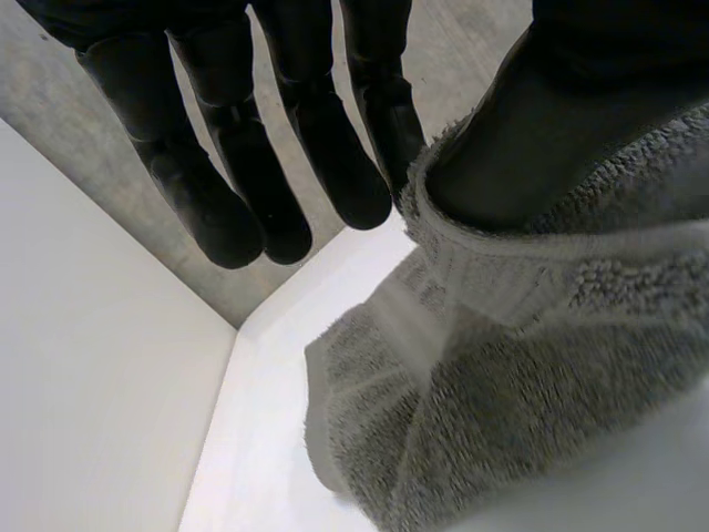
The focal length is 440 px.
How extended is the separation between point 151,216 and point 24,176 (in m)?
0.16

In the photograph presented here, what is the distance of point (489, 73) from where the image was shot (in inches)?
26.06

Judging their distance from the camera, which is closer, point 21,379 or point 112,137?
point 21,379

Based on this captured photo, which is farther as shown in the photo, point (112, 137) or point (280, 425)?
point (112, 137)

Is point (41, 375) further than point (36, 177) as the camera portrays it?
No

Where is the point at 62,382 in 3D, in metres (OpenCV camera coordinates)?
(-0.255, 0.099, 0.375)

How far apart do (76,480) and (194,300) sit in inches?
14.21

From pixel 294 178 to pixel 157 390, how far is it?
361mm

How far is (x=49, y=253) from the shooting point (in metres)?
0.48

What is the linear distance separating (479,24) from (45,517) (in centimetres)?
74.6

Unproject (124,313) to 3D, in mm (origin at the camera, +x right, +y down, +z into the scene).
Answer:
(-272, 51, 509)

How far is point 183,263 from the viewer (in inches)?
27.03

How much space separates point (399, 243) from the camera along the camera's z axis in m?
0.51

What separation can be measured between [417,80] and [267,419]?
52.4 cm

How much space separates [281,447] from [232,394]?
0.18 m

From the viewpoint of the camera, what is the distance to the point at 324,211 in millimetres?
690

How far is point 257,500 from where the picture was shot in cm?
30.7

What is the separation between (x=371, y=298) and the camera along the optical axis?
1.227 ft

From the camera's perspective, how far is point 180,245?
678 millimetres

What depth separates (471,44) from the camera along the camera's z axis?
64.6 centimetres

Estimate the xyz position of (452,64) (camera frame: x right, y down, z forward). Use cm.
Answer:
(14.6, -30.8, 65.1)
